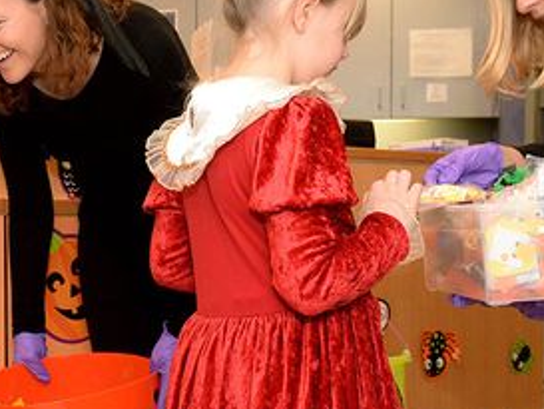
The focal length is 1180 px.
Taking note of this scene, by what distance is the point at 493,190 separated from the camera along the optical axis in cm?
166

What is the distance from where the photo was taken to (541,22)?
183 centimetres

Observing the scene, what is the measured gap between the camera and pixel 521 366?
3.60 meters

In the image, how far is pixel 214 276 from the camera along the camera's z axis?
1.69m

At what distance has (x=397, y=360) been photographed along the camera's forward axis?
2.37 m

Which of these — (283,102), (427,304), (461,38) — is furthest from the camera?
(461,38)

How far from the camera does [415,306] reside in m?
3.33

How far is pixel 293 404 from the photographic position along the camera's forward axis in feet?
5.21

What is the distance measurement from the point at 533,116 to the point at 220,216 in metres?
4.21

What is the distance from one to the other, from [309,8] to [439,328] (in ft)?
6.16

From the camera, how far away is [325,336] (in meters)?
1.63

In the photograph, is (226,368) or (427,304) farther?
(427,304)

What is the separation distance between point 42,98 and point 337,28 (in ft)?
2.35

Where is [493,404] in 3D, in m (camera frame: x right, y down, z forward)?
(0.64, 0.58, 3.53)

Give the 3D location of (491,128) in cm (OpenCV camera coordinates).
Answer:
(115, -40, 634)

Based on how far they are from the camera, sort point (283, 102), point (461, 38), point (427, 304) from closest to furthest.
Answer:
point (283, 102)
point (427, 304)
point (461, 38)

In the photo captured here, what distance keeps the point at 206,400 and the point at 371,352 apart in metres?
0.24

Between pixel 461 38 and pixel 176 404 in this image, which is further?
pixel 461 38

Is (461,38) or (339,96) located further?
(461,38)

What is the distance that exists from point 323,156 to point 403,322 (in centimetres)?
180

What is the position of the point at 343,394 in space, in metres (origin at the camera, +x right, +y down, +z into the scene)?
(0.10, 0.26, 1.62)

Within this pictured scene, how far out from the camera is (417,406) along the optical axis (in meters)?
3.34

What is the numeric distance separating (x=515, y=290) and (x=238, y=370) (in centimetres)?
38
